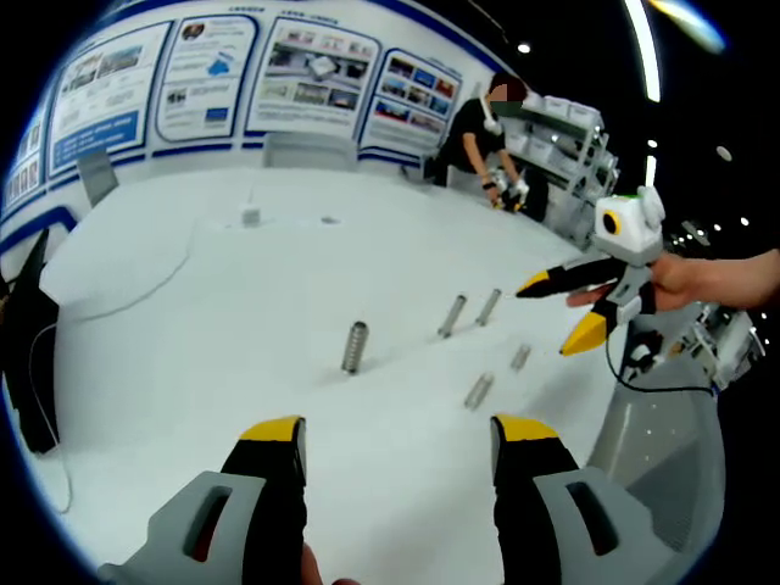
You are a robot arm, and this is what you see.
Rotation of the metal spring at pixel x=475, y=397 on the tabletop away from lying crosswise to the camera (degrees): 51
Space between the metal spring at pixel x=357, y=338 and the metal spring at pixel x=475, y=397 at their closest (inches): 4
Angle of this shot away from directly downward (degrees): 57
